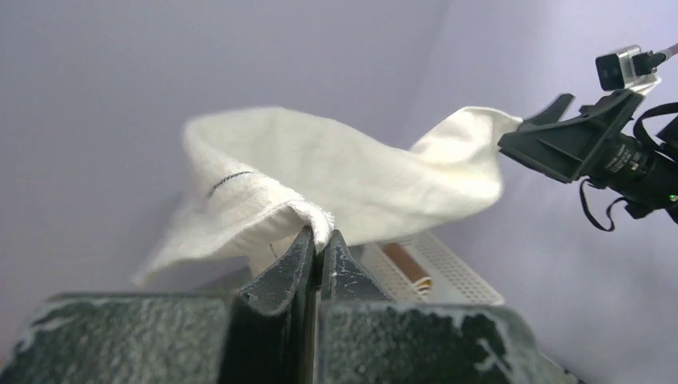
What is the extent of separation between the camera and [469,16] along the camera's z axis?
77.7 cm

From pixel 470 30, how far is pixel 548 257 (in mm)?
546

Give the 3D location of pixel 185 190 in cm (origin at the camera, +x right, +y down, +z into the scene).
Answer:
(-24.3, -0.7, 55.0)

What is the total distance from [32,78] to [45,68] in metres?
0.016

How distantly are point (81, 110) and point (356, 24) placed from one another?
1.520ft

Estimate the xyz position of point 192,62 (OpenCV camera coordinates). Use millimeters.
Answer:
(-194, -176, 456)

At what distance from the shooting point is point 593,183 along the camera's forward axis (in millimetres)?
391

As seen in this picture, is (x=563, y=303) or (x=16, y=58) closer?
(x=16, y=58)

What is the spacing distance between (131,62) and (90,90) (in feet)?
0.183

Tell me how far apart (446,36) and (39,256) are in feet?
2.878

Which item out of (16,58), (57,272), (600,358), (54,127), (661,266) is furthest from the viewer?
(600,358)

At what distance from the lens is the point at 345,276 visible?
0.091 metres

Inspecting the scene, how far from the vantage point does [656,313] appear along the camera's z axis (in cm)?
67.6

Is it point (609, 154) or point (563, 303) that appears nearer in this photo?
point (609, 154)

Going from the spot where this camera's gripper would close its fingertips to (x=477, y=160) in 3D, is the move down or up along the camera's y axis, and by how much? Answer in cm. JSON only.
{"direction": "up", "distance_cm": 5.4}

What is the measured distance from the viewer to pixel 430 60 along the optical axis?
2.827ft

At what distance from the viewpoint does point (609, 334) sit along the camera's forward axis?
2.408 feet

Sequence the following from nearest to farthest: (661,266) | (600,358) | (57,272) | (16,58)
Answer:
(16,58)
(57,272)
(661,266)
(600,358)

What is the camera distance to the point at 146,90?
0.431 meters

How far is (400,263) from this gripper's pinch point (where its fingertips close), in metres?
0.692

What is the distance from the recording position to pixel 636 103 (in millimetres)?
324

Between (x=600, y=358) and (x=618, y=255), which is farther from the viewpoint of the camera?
(x=600, y=358)

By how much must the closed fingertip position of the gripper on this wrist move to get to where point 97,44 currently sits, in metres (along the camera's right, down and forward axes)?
(-0.257, -0.181, 0.223)

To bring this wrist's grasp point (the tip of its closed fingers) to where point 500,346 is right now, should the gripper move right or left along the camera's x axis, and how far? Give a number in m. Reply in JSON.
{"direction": "right", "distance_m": 0.021}

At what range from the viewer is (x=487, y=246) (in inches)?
34.09

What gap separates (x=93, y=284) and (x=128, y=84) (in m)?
0.309

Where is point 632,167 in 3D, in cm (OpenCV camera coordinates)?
(31.4, -2.8, 36.4)
